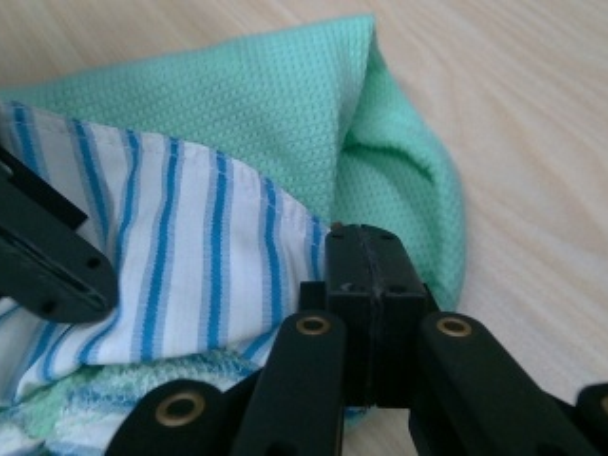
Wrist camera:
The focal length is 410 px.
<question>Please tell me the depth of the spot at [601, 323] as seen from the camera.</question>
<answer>About 11.8 cm</answer>
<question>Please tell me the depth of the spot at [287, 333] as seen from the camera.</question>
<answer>About 6.4 cm</answer>
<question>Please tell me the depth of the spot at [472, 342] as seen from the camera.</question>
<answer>About 5.9 cm</answer>
